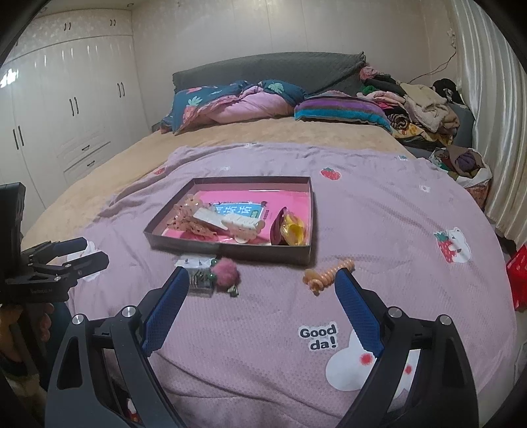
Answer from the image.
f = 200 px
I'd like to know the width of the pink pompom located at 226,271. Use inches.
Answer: Maybe 1.2in.
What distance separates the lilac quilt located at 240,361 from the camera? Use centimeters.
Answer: Around 18.8cm.
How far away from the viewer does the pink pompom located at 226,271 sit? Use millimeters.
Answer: About 267mm from the camera.
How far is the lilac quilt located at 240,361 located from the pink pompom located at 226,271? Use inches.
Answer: Best guess: 4.9in.
